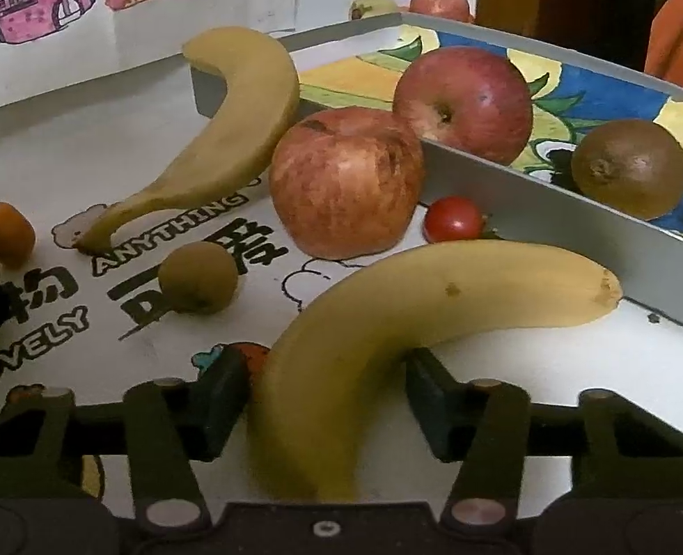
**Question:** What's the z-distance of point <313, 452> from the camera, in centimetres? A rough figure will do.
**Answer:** around 12 centimetres

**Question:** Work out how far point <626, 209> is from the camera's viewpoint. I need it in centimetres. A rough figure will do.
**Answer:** around 21 centimetres

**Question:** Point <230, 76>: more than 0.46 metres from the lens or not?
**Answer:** no

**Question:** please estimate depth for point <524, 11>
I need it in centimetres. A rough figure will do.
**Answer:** around 50 centimetres

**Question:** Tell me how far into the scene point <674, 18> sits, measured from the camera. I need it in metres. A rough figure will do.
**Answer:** around 0.55 metres

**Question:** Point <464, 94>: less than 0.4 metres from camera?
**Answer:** yes

